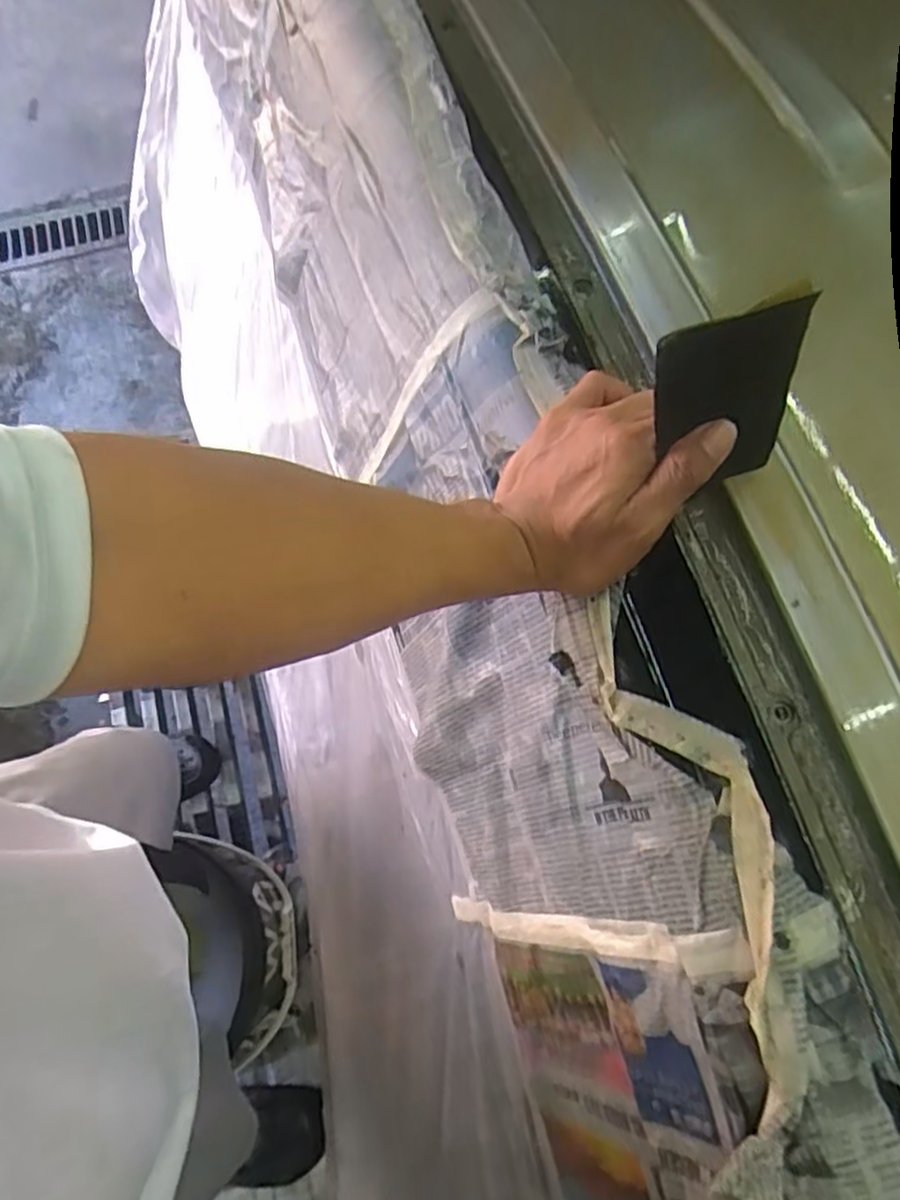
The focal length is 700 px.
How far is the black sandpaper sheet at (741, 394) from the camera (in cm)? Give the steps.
Edges: (766, 302), (712, 482)
Actual size ≈ 8.9 cm
Size in the image = √((766 - 712)² + (482 - 302)²) = 188 px
Depth = focal length · actual size / size in the image = 700 · 8.9 / 188 = 33.1 cm
